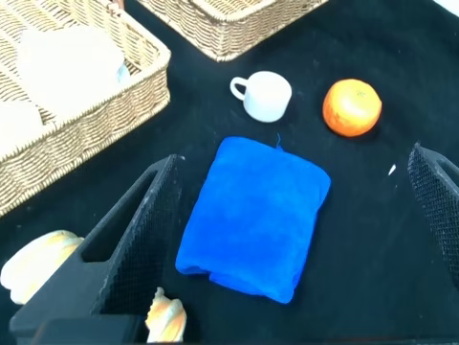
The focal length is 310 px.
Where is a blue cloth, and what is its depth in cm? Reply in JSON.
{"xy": [247, 239], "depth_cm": 27.1}
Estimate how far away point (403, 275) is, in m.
0.328
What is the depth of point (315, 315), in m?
0.287
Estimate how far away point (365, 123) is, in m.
0.389
